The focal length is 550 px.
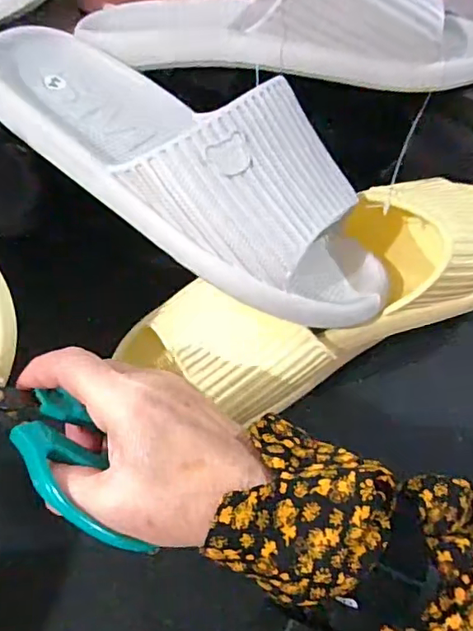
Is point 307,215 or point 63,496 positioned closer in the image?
point 63,496

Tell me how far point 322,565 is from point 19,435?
0.14m

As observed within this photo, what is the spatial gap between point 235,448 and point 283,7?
0.878 feet

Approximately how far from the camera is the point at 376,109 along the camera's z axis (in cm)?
38.3

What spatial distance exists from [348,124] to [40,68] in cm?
20.1

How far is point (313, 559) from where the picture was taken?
0.693 feet

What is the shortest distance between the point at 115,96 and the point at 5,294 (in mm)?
162

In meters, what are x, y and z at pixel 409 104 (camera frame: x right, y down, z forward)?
(0.109, -0.132, 0.376)

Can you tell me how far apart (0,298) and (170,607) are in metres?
0.19

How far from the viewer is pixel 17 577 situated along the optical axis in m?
0.29

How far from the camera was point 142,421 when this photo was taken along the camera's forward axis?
8.62 inches

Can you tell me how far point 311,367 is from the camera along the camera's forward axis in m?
0.32

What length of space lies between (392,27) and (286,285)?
0.18m

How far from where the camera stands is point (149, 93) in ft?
1.19

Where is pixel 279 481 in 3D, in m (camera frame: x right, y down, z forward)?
(0.018, 0.069, 0.222)

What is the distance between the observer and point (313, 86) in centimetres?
38.3

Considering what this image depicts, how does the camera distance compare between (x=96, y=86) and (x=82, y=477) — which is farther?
(x=96, y=86)

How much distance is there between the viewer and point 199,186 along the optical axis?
0.950 feet

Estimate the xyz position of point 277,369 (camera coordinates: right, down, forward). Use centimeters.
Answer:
(2.3, 3.2, 31.4)

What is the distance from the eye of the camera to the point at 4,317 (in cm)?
25.7

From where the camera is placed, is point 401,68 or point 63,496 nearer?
point 63,496

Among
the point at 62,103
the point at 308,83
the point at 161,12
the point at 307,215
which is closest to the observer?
the point at 307,215

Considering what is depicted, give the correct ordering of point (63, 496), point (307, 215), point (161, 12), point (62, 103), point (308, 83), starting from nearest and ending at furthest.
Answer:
point (63, 496), point (307, 215), point (62, 103), point (308, 83), point (161, 12)
